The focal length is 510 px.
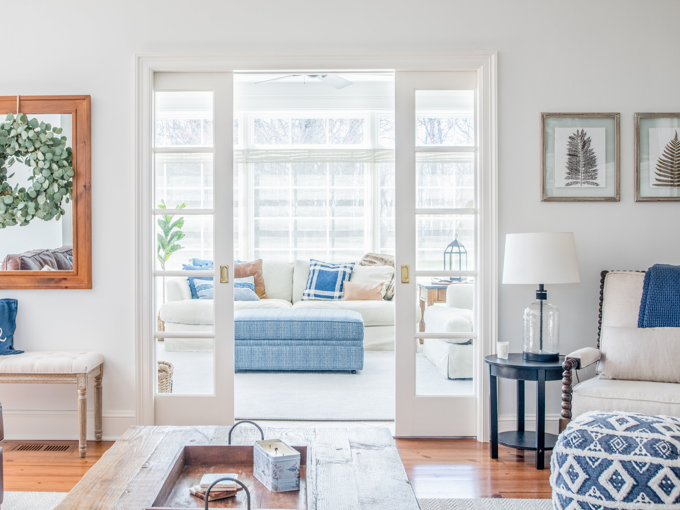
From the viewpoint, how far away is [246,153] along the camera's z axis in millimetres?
6410

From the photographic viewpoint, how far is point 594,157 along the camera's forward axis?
299 cm

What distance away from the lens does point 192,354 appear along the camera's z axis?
9.71ft

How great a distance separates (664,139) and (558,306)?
111 cm

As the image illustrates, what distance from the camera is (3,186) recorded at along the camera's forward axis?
2.83 meters

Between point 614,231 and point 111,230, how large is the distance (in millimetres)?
2874

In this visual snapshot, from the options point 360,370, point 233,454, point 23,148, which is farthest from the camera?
point 360,370

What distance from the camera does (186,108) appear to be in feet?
9.75

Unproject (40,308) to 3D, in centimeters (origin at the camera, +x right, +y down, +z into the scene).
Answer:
(-174, 31, 291)

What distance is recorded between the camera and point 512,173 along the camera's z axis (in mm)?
2977

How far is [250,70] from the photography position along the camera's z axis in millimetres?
2937

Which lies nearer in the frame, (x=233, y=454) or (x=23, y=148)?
(x=233, y=454)

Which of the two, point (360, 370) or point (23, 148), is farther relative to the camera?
point (360, 370)

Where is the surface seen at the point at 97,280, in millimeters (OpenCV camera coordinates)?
(-1404, 145, 2915)

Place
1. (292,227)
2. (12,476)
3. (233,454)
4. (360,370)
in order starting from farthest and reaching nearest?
(292,227) > (360,370) > (12,476) > (233,454)

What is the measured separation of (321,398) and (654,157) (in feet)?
8.61

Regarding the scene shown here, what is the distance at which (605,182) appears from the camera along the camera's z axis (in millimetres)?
2992

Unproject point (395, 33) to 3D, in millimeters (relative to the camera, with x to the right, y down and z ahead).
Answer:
(311, -1251, 2938)

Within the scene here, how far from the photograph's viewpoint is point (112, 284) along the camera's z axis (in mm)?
2913

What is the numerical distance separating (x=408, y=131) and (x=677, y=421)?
1.90 meters

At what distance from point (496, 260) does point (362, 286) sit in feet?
9.67

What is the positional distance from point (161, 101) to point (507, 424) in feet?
8.96

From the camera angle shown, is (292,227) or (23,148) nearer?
(23,148)
